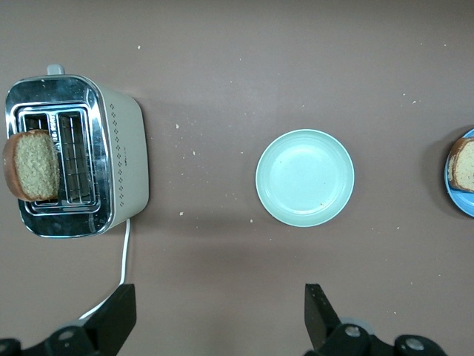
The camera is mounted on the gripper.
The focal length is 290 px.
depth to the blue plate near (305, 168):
59 centimetres
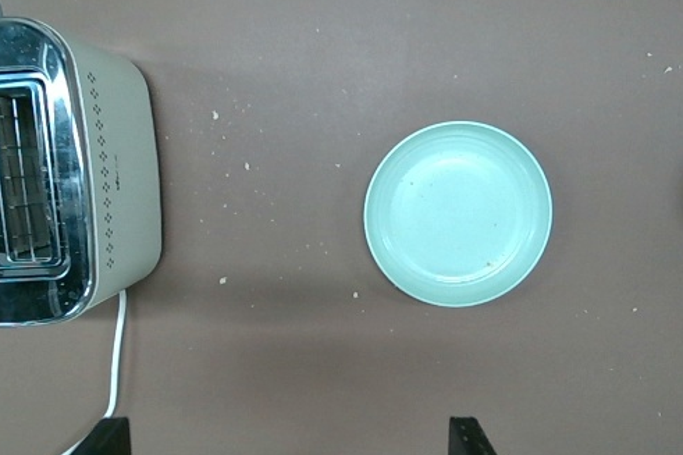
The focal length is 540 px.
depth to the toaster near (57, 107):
42 centimetres
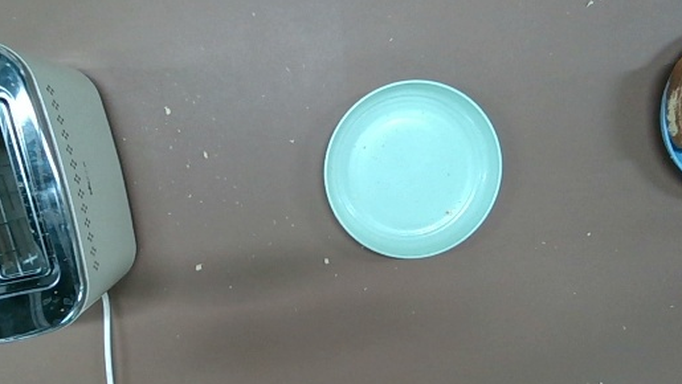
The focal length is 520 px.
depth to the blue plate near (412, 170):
58 centimetres
